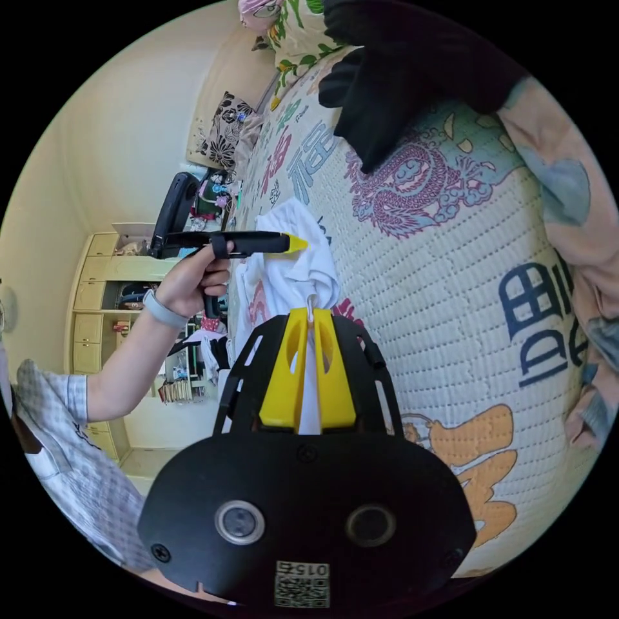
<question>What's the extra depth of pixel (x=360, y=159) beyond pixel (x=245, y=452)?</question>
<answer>10.0 centimeters</answer>
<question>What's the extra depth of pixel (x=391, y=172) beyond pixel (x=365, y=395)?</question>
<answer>5.4 centimeters</answer>
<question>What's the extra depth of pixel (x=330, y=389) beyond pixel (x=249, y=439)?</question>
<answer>2.2 centimeters</answer>
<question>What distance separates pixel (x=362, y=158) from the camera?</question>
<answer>13.5 centimeters</answer>
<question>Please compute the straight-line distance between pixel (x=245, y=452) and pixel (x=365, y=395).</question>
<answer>4.8 centimeters</answer>
